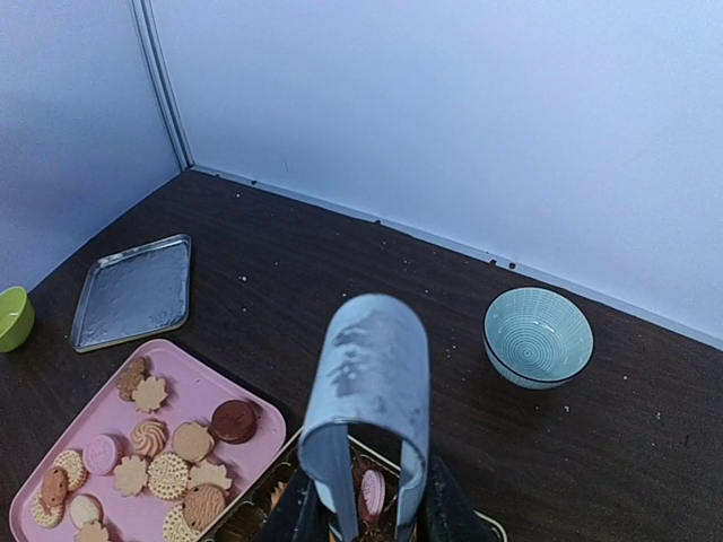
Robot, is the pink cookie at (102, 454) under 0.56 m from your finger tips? yes
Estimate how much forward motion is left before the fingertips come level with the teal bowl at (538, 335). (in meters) 0.247 m
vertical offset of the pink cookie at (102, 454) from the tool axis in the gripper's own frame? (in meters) 0.198 m down
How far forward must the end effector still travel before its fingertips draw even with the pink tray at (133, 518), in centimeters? 7.8 cm
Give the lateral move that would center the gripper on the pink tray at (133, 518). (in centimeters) 21.8 cm to the left
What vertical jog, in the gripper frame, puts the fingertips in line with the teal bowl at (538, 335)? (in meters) 0.125 m down
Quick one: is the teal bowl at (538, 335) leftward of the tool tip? no
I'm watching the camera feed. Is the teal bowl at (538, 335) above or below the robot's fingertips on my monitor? above
